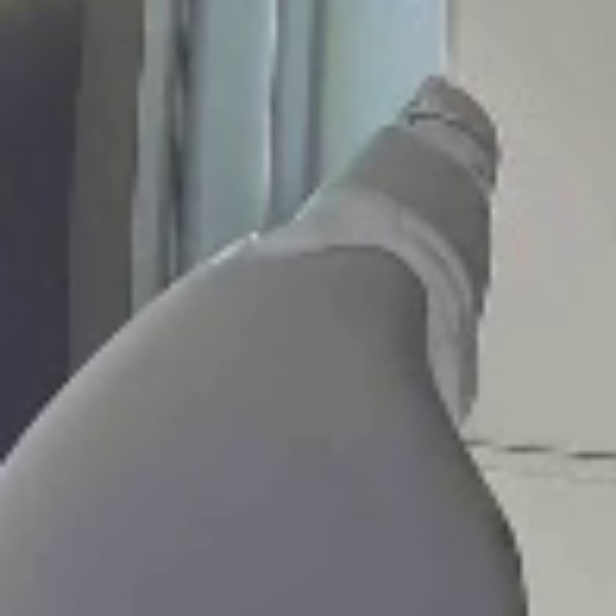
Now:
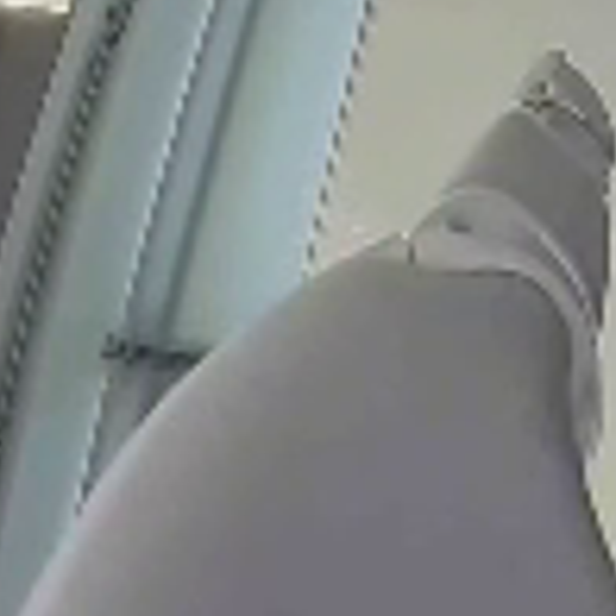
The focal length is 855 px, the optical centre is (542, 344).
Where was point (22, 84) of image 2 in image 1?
[118, 33]
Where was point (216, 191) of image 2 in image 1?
[336, 67]
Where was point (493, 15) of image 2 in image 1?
out of view
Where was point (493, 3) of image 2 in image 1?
out of view
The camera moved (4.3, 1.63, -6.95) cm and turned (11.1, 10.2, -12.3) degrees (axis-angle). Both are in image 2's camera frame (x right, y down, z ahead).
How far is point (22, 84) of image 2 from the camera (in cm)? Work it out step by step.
Match in image 1: (118, 33)
Lens distortion: too large to triangulate
Estimated depth ≈ 149.7 cm
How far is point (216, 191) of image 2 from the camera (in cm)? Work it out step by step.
Match in image 1: (336, 67)
Lens distortion: too large to triangulate
Estimated depth ≈ 178.2 cm
